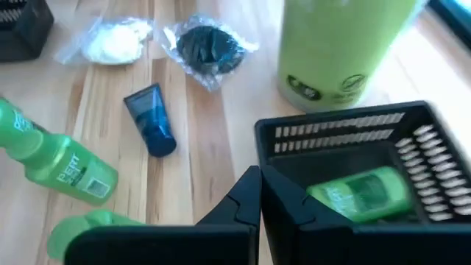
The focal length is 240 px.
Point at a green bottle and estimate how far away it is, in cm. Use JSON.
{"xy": [62, 166], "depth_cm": 17.1}
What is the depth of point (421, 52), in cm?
30.8
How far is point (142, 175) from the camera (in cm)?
24.1
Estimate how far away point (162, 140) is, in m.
0.231
